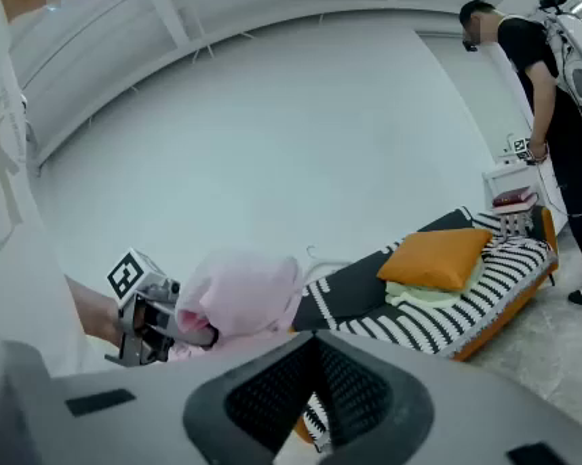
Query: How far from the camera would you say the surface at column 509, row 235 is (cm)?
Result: Around 85.9 cm.
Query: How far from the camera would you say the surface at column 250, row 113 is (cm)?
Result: Around 134.7 cm.
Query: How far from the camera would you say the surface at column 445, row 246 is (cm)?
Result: Around 80.1 cm.
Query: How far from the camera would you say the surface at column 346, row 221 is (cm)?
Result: Around 131.0 cm.
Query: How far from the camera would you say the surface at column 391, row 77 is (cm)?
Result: Around 130.7 cm.
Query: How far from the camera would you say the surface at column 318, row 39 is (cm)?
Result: Around 134.8 cm.
